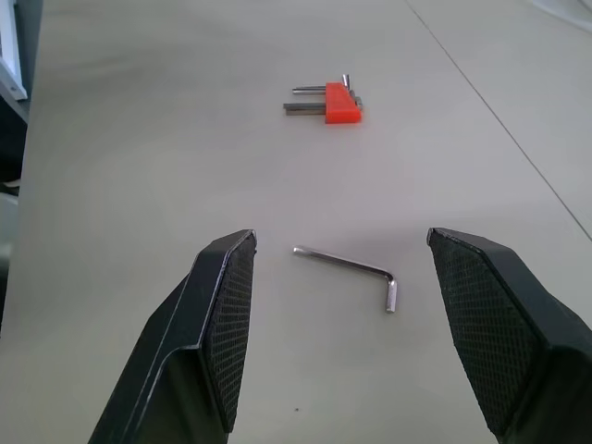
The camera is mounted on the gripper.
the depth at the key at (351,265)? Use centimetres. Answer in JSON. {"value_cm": 23.1}
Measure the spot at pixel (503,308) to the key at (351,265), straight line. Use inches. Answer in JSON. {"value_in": 6.5}
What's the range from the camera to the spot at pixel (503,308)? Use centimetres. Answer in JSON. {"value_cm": 6.6}
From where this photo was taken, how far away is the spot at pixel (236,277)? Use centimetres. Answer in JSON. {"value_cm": 7.8}
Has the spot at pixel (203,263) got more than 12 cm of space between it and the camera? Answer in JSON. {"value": false}
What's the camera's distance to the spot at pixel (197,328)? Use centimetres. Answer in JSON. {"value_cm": 6.1}
